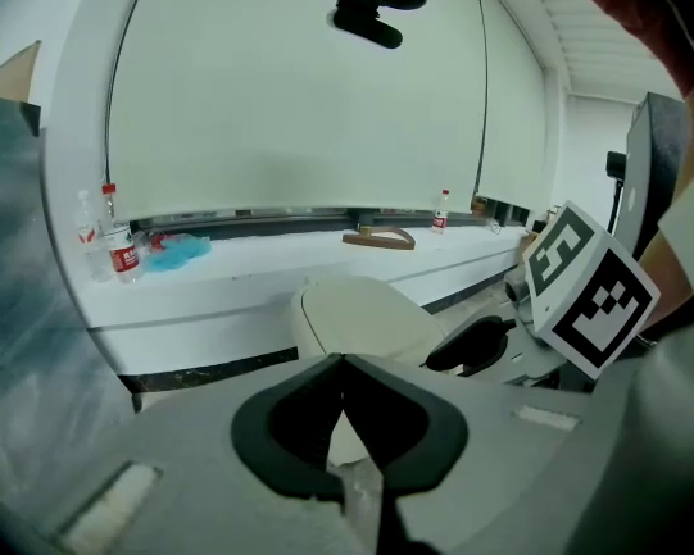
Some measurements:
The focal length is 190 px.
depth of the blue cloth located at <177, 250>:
0.423m
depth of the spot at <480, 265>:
1.027m
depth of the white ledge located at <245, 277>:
0.413m
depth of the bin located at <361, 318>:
0.305m
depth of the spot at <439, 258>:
0.763m
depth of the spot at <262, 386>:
0.072m
